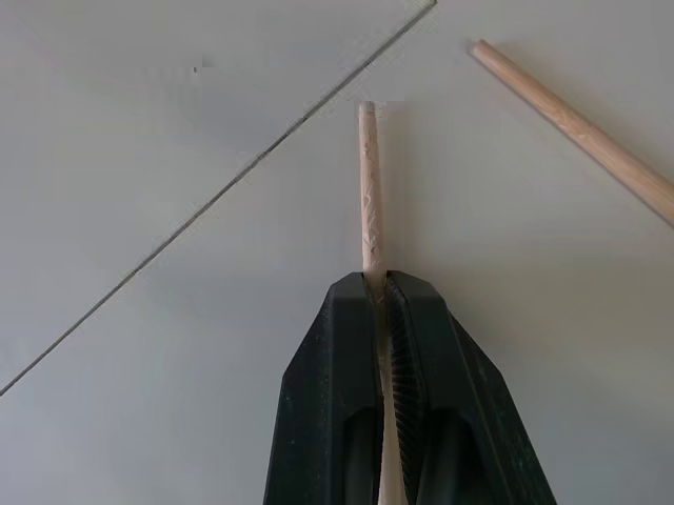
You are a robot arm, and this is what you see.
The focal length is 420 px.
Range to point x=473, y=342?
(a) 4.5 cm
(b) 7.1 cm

b

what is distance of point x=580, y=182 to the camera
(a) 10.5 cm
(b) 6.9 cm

a

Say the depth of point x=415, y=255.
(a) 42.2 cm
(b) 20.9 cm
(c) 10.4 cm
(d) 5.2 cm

c

